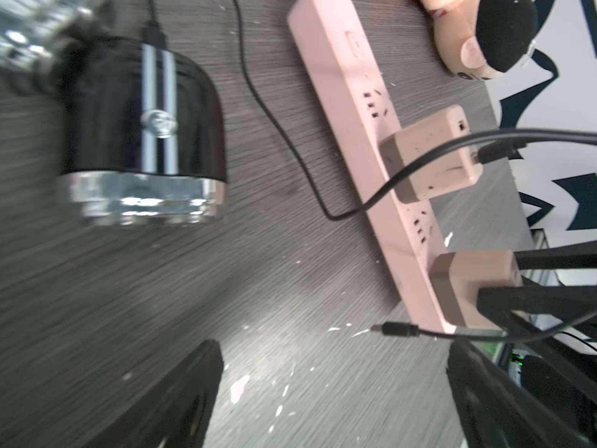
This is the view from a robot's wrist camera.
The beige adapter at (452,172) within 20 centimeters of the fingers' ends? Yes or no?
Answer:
Yes.
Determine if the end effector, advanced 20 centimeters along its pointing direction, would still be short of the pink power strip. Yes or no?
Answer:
No.
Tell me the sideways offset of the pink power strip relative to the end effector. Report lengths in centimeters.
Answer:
0.3 centimeters to the left.
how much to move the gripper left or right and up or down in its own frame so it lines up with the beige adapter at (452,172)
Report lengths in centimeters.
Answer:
6.9 centimeters to the right / 3.9 centimeters up.
